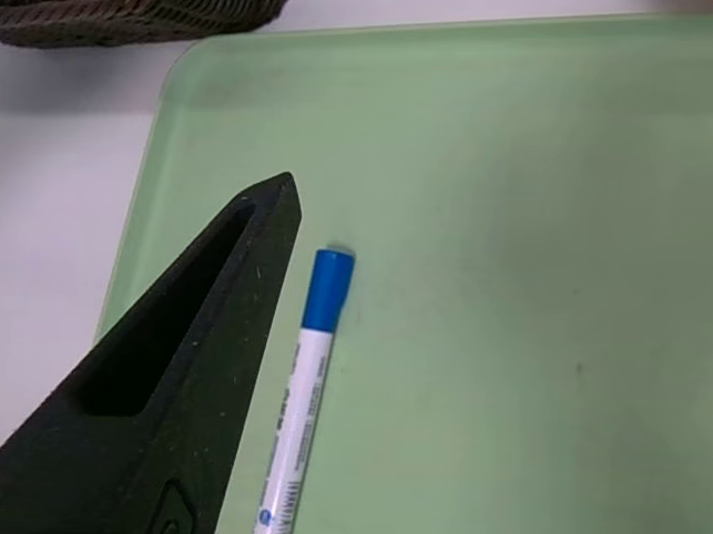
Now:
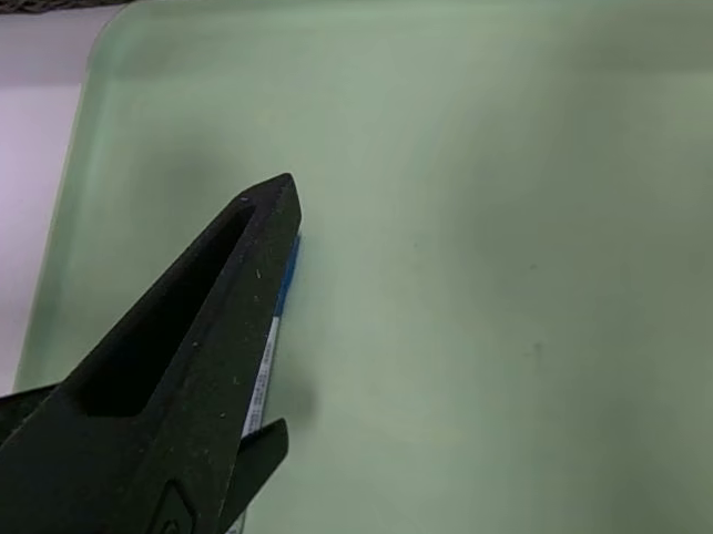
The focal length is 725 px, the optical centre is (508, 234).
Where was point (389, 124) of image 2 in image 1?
[441, 156]
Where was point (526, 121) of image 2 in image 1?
[570, 156]
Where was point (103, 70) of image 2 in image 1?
[174, 100]
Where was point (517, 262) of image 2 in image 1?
[559, 287]
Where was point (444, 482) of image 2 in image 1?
[486, 492]
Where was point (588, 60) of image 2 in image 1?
[629, 102]
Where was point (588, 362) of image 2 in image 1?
[625, 383]
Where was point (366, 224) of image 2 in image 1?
[417, 248]
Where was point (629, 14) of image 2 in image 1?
[668, 61]
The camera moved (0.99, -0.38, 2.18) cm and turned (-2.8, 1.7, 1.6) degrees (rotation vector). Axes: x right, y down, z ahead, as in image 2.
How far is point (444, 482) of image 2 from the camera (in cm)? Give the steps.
In image 1: (486, 492)
Lens distortion: small
Without the rotation = (486, 492) rotated by (2.8, -1.7, -1.6) degrees = (472, 454)
Shift in x = 472 − 444 = 28 px
Pixels from centre = 472 − 508 = -36 px
Depth = (focal length × move right − pixels from centre × move ahead) / shift = (725 × 0.99 − (-36) × 2.18) / 28 = (717.75 − (-78.48)) / 28 = 796.23 / 28 = 28.4 cm
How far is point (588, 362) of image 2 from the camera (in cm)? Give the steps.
In image 1: (625, 383)
Lens distortion: small
Without the rotation = (625, 383) rotated by (2.8, -1.7, -1.6) degrees = (606, 343)
Shift in y = 343 − 362 = -19 px
Pixels from centre = 343 − 234 = 109 px
Depth = (focal length × move down − pixels from centre × move ahead) / shift = (725 × (-0.38) − 109 × 2.18) / (-19) = (-275.5 − 237.62) / (-19) = -513.12 / (-19) = 27.0 cm
